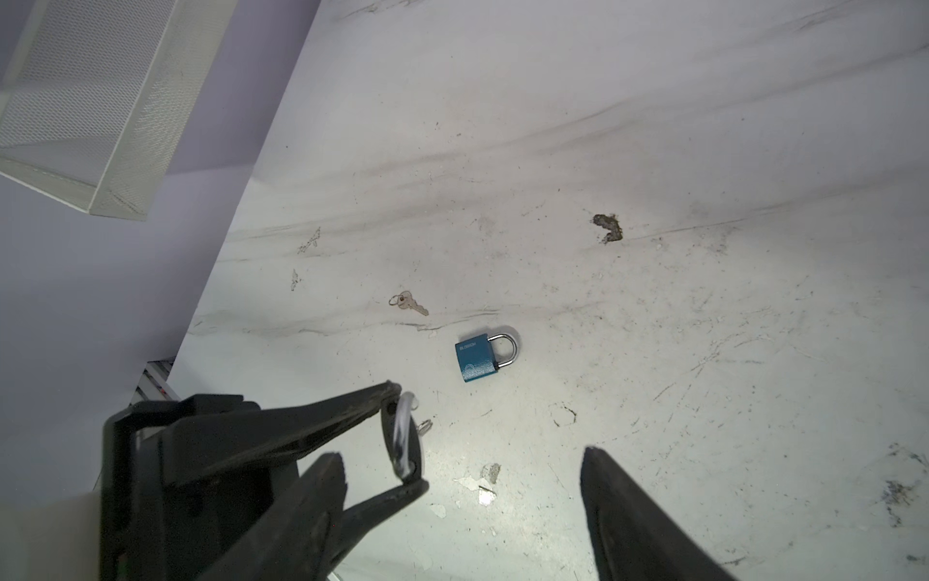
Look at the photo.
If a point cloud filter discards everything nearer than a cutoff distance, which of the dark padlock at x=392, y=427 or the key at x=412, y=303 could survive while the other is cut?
the key

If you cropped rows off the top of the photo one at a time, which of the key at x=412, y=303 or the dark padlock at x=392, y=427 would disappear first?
the key

